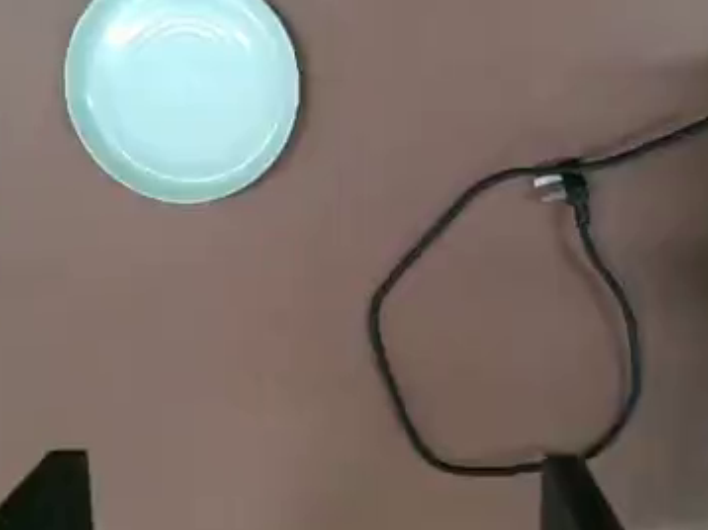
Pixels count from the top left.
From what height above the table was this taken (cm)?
roughly 61.6cm
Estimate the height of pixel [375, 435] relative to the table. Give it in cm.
roughly 0.0cm
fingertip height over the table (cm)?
roughly 47.4cm
